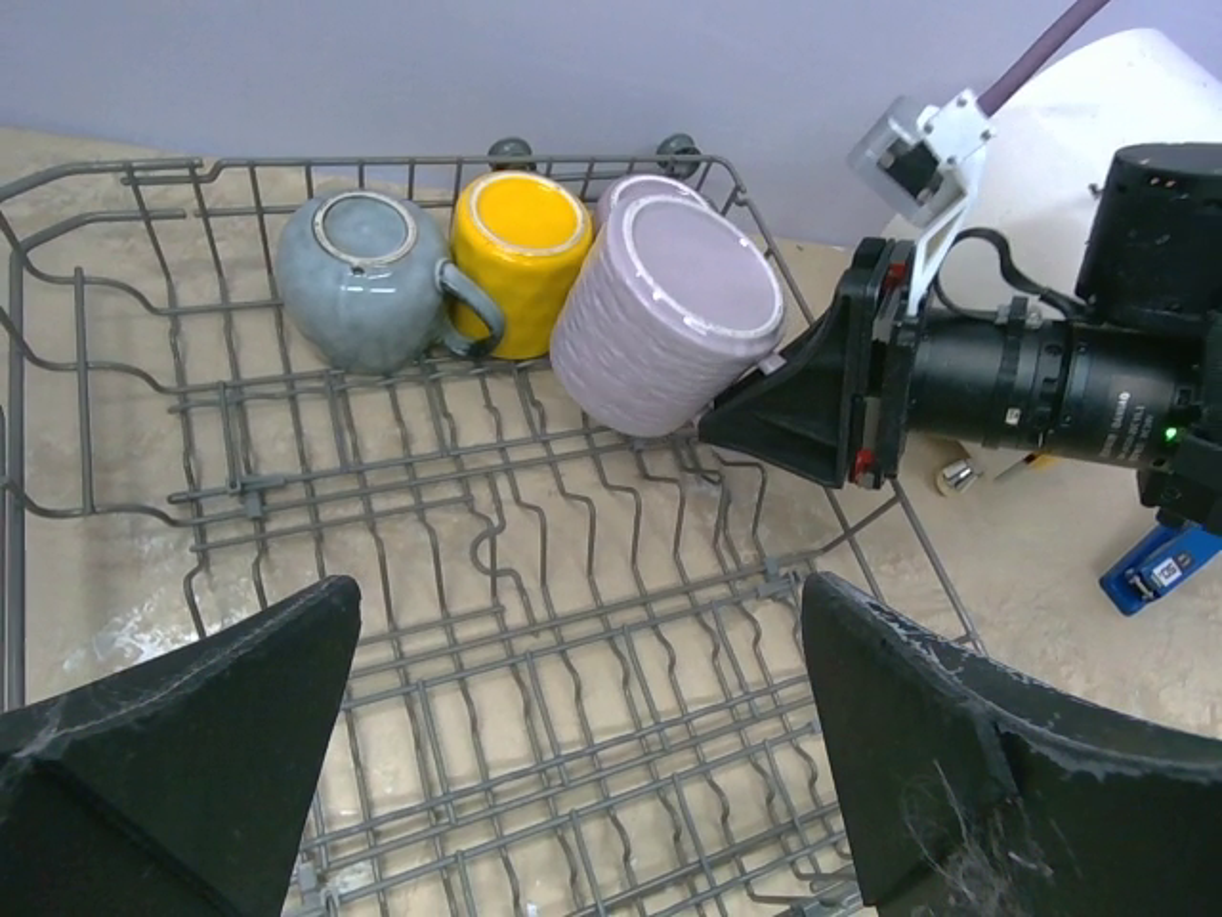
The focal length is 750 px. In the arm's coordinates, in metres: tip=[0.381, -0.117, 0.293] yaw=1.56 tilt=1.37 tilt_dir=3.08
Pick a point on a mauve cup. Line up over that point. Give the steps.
Mauve cup: pixel (676, 306)
Where the gripper would land: (459, 777)
Error right in the picture ≈ 0.061 m
Error up in the picture ≈ 0.173 m
Picture right, in the arm's axes = (cos(yaw), sin(yaw)) = (cos(1.56), sin(1.56)) = (0.011, 1.000)
Picture up, in the arm's axes = (-sin(yaw), cos(yaw)) = (-1.000, 0.011)
Move = error right × picture right + error up × picture up = 0.061 × (0.011, 1.000) + 0.173 × (-1.000, 0.011) = (-0.172, 0.063) m
Goal = tip + move = (0.381, -0.117) + (-0.172, 0.063) = (0.209, -0.054) m
Length of the move = √((-0.172)² + 0.063²) = 0.183 m
Lined up before the move (within 0.02 m)? 0.183 ≥ 0.02, so no
